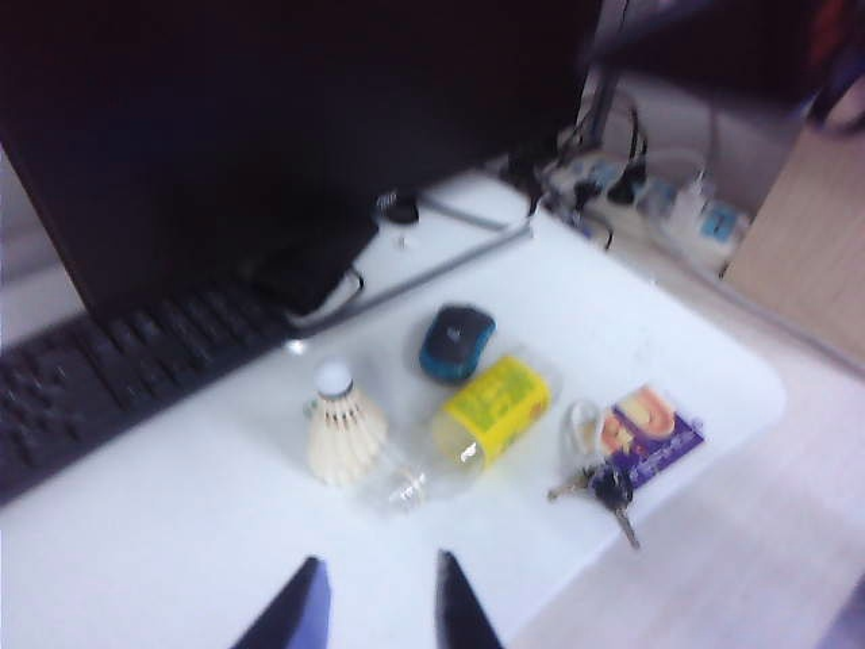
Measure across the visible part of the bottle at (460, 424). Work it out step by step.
Physical span ≈ 5.9 cm
Endpoints: (442, 405), (495, 460)
Span in the image = √((495 - 442)² + (460 - 405)²) = 76 px
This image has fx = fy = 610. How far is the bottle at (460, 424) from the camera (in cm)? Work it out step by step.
Depth = focal length × physical span / span in the image = 610 × 5.9 / 76 = 47.4 cm
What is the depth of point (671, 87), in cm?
26.9
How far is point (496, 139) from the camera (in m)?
0.652
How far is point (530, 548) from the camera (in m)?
0.467
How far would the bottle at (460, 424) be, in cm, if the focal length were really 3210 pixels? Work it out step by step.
Depth = focal length × physical span / span in the image = 3210 × 5.9 / 76 = 249.2 cm
